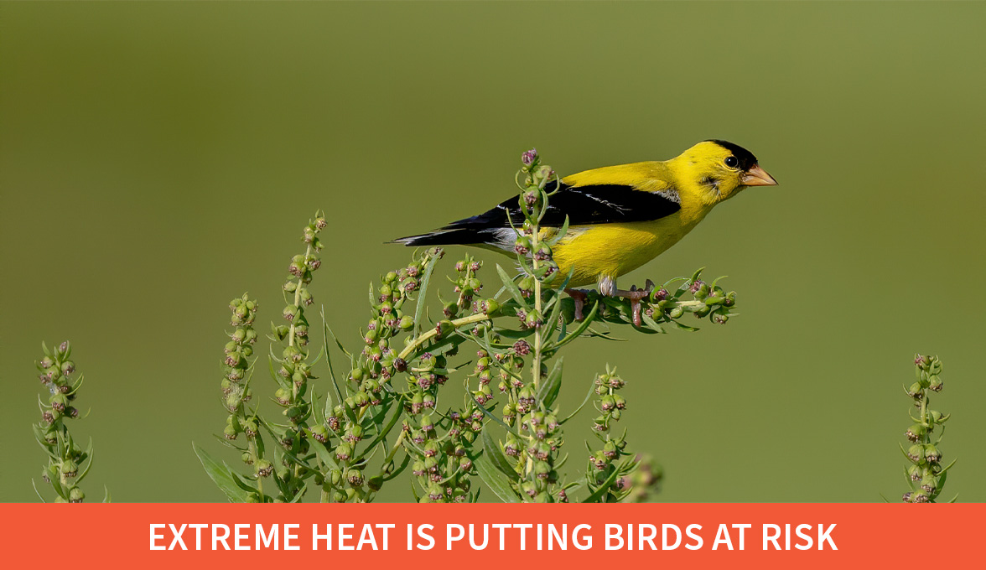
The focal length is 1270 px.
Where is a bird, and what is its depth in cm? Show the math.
Pixel: (616, 216)
Edge pixels: (397, 243), (773, 178)
Apparent span = sqrt((773 - 397)**2 + (243 - 178)**2) = 382 px
True span ~ 12.2 cm
Depth = focal length * true span / apparent span = 1270 * 12.2 / 382 = 40.6 cm
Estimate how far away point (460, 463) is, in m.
0.224
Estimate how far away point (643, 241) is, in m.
0.404
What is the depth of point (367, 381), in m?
0.225
